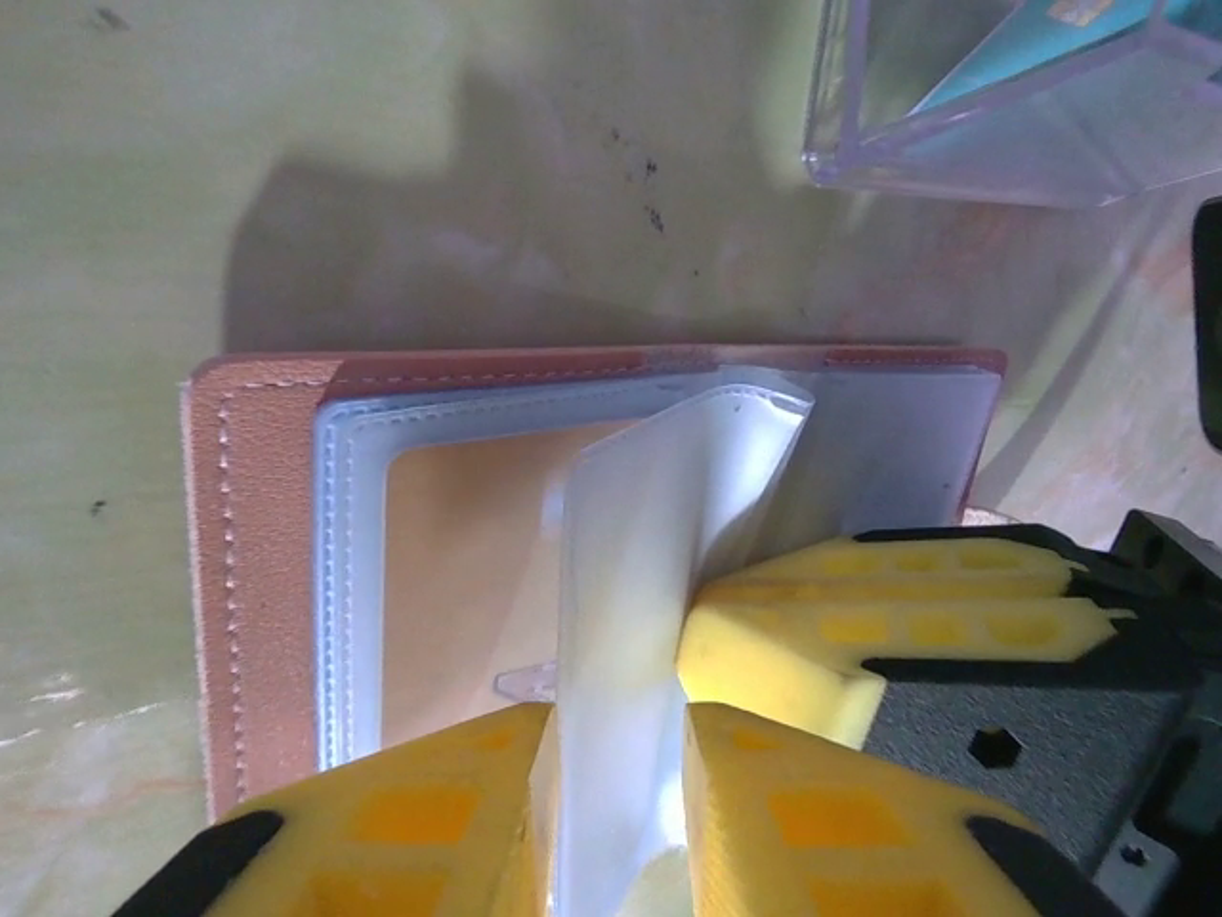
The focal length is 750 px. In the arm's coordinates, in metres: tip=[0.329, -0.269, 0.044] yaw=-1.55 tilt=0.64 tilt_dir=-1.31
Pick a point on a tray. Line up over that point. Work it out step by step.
Tray: pixel (833, 96)
Going straight down, the gripper lands at: (549, 629)
Offset right in the image: about 0.058 m
Offset up in the image: about 0.073 m
Image right, in the arm's axes = (cos(yaw), sin(yaw)) = (cos(-1.55), sin(-1.55)) = (0.021, -1.000)
Image up, in the arm's axes = (-sin(yaw), cos(yaw)) = (1.000, 0.021)
Move = offset right * image right + offset up * image up = 0.058 * (0.021, -1.000) + 0.073 * (1.000, 0.021) = (0.074, -0.056) m
Target = tip + move = (0.329, -0.269) + (0.074, -0.056) = (0.403, -0.325) m
Length of the move = sqrt(0.074^2 + (-0.056)^2) = 0.093 m
Lined up already (within 0.02 m)? 0.093 >= 0.02, so no
